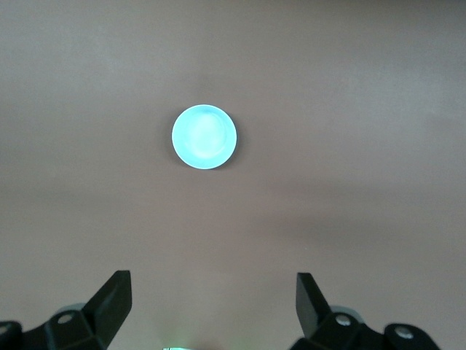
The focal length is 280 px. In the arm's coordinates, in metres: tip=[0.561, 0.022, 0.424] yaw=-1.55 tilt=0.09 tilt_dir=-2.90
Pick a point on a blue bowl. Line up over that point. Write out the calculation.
Blue bowl: at (204, 130)
Spot straight below the gripper: (223, 163)
Error right in the image ~ -0.035 m
Error up in the image ~ 0.067 m
Image right, in the arm's axes = (cos(yaw), sin(yaw)) = (cos(-1.55), sin(-1.55)) = (0.021, -1.000)
Image up, in the arm's axes = (-sin(yaw), cos(yaw)) = (1.000, 0.021)
Move = error right * image right + error up * image up = -0.035 * (0.021, -1.000) + 0.067 * (1.000, 0.021) = (0.066, 0.036) m
New position = tip + move = (0.561, 0.022) + (0.066, 0.036) = (0.627, 0.058) m
Length of the move = sqrt(0.066**2 + 0.036**2) = 0.075 m
Lined up to begin with (within 0.02 m)? 0.075 >= 0.02, so no
